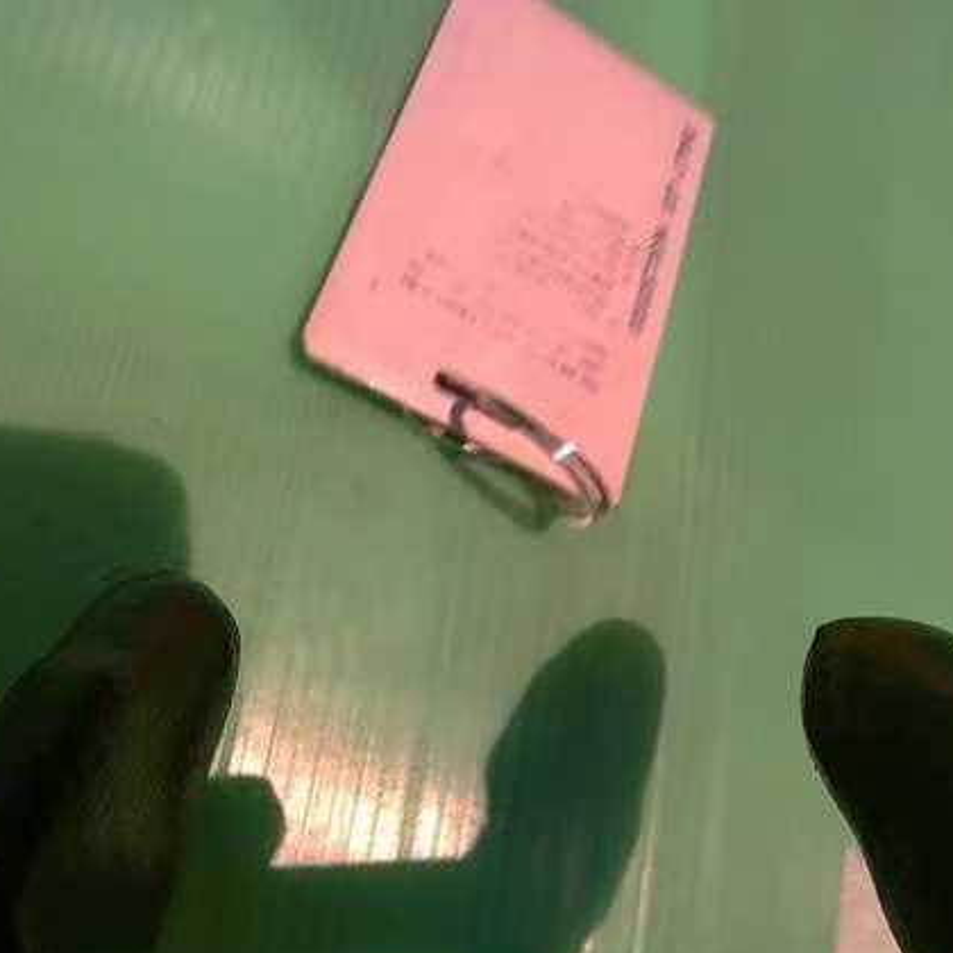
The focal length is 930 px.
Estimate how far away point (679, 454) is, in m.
0.145
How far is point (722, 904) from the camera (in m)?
0.135
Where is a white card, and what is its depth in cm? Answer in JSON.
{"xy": [511, 239], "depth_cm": 13.4}
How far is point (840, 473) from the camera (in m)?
0.159
